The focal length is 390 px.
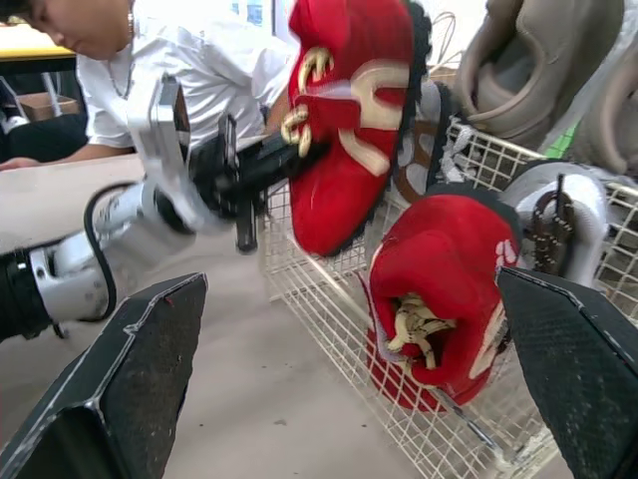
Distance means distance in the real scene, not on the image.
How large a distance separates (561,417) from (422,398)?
17.5 cm

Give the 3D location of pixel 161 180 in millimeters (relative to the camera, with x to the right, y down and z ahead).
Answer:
(-97, -38, 242)

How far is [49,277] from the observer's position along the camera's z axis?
269 millimetres

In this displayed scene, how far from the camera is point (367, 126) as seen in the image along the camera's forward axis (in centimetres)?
20.9

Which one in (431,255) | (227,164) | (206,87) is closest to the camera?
(431,255)

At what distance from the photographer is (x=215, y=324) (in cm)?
34.5

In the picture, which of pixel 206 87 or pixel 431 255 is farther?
pixel 206 87

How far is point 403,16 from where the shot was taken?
17.9 centimetres

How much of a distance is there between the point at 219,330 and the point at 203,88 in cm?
69.8

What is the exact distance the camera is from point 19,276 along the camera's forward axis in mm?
262

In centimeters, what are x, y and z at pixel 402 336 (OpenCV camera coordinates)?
(4.1, 4.6, 19.0)

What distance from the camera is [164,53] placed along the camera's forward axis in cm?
82.8

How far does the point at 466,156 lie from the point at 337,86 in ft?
0.455

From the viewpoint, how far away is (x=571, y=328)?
7.2cm

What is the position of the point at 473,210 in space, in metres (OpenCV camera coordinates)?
(0.068, -0.014, 0.169)

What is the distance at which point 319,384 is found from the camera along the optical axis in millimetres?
302

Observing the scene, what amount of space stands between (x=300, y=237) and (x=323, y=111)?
8.6 cm

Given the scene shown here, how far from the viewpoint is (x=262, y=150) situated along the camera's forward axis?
262 millimetres

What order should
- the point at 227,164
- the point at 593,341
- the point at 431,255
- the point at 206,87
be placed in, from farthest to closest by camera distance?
the point at 206,87
the point at 227,164
the point at 431,255
the point at 593,341

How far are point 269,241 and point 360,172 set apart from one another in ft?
0.522

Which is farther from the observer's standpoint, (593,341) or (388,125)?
(388,125)

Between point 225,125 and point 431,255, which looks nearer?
point 431,255
